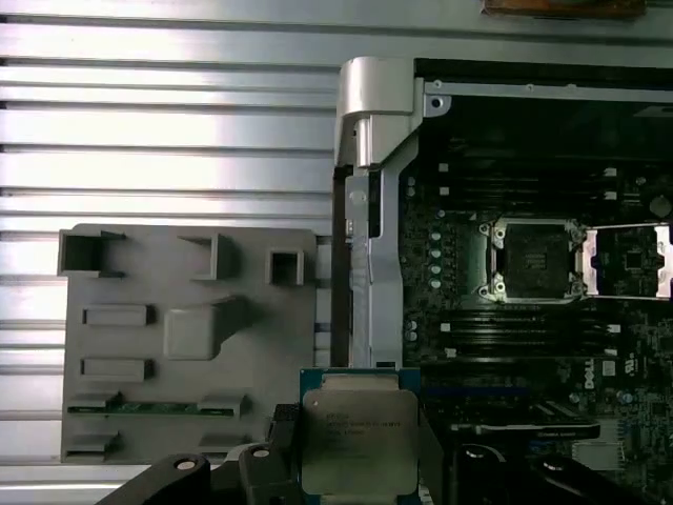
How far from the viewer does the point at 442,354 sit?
0.361m

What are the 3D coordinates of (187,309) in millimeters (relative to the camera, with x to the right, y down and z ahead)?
(-82, 30, 233)

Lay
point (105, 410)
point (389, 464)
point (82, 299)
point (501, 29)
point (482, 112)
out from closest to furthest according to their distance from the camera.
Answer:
point (389, 464), point (482, 112), point (105, 410), point (82, 299), point (501, 29)

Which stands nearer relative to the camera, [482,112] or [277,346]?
[482,112]

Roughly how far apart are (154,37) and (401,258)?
12.08 inches

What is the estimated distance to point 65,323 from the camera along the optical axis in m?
0.364

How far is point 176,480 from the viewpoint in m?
0.094

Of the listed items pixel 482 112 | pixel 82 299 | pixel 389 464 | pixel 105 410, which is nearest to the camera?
pixel 389 464

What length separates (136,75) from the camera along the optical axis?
0.384 m

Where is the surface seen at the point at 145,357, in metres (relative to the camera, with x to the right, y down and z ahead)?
(-0.166, 0.088, 0.365)

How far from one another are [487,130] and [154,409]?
1.153 feet

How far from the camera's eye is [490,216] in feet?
1.207

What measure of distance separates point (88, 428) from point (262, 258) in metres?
0.212

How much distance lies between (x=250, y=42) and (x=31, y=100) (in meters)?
0.208

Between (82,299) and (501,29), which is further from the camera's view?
(501,29)

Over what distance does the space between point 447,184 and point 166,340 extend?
0.846 feet

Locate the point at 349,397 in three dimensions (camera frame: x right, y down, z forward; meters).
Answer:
(0.006, 0.051, 0.151)

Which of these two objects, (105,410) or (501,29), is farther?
(501,29)

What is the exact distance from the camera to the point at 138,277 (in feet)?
1.208

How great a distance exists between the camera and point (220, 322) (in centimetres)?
24.4

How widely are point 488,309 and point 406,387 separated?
0.231 meters

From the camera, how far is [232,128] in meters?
0.385

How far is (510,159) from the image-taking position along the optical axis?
0.369 metres
